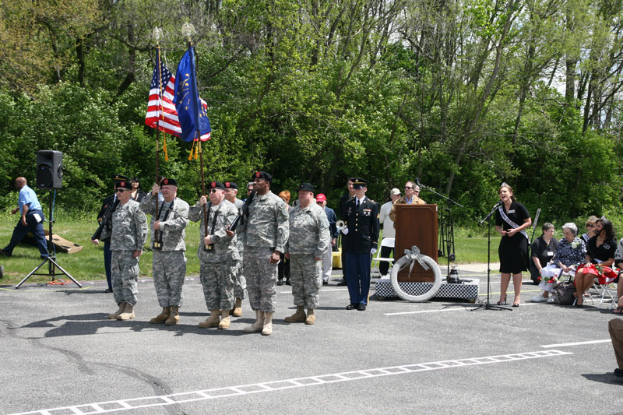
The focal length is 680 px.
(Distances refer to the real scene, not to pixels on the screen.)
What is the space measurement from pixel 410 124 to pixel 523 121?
7.58m

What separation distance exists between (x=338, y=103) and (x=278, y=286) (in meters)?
19.6

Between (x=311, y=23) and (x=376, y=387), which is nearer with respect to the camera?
(x=376, y=387)

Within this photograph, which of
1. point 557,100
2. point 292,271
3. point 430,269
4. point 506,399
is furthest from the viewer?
point 557,100

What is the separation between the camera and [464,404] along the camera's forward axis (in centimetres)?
554

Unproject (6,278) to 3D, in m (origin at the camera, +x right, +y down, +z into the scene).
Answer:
(-6.26, 1.46, 13.91)

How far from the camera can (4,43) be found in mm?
23766

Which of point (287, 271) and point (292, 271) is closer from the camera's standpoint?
point (292, 271)

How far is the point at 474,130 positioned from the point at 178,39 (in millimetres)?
15403

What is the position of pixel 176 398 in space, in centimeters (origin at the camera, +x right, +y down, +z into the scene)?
(-112, 158, 562)

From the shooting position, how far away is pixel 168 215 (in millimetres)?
9039

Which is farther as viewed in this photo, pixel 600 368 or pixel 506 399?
pixel 600 368

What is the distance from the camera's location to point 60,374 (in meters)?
6.37

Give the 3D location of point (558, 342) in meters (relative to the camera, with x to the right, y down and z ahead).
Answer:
(3.03, 1.66, 8.30)

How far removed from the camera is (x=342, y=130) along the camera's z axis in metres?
33.0

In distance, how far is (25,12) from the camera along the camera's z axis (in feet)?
89.6

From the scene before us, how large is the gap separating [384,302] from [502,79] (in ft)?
81.0

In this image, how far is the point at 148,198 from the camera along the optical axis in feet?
30.1

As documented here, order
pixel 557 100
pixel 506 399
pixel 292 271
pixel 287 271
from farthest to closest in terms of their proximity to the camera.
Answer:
pixel 557 100 > pixel 287 271 > pixel 292 271 > pixel 506 399

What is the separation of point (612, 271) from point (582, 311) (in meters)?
1.05

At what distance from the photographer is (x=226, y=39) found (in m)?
33.1

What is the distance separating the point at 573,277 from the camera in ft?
39.8

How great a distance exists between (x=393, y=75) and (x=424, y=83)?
1955 millimetres
